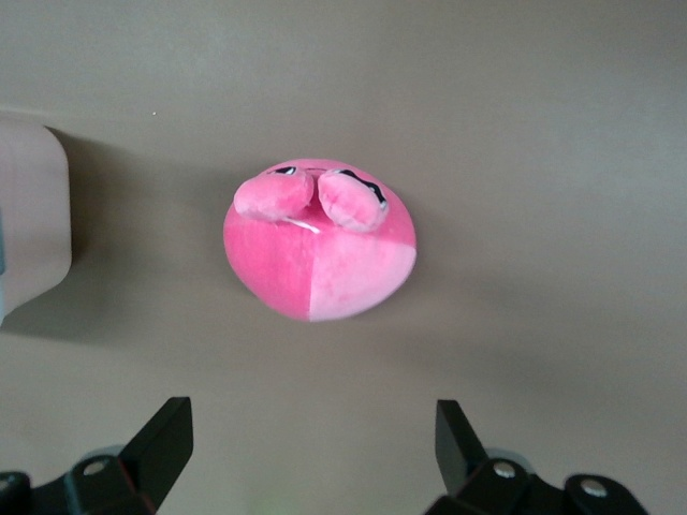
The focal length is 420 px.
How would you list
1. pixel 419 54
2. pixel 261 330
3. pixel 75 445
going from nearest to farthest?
pixel 419 54
pixel 261 330
pixel 75 445

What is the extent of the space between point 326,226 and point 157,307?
300mm

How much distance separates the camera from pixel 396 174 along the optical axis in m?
0.461

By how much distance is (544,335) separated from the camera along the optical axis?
50.1 centimetres

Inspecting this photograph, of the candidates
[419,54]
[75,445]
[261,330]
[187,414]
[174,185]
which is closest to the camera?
[187,414]

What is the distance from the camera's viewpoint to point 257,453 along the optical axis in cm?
56.2

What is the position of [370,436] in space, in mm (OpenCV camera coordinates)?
(33, 234, 547)

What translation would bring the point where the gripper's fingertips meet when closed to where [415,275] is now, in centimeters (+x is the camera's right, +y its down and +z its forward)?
(9.3, -4.1, 32.6)

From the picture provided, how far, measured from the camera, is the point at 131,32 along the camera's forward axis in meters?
0.438

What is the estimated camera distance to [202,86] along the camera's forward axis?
44.8cm

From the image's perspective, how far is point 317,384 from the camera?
0.532m

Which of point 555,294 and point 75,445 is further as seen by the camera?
point 75,445

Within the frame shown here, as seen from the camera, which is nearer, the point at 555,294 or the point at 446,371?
the point at 555,294

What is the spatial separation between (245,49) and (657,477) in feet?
2.404

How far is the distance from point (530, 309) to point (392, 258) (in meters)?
0.223

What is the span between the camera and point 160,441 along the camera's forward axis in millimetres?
123

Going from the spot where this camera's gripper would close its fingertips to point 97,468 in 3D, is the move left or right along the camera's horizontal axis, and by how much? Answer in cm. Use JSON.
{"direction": "left", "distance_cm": 5.3}

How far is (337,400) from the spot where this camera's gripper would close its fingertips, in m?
0.392

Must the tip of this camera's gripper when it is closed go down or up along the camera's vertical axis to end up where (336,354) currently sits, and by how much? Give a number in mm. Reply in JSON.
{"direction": "down", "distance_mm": 60}

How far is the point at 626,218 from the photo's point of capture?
0.462m

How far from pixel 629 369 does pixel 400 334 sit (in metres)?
0.286

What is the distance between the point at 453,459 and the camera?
0.126m

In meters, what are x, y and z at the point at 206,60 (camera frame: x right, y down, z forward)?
(-0.149, -0.213, 0.441)

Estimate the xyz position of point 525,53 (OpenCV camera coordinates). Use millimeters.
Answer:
(185, -213, 425)

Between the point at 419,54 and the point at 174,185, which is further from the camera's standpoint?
the point at 174,185

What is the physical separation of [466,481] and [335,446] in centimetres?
48.6

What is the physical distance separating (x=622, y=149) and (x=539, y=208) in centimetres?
10.4
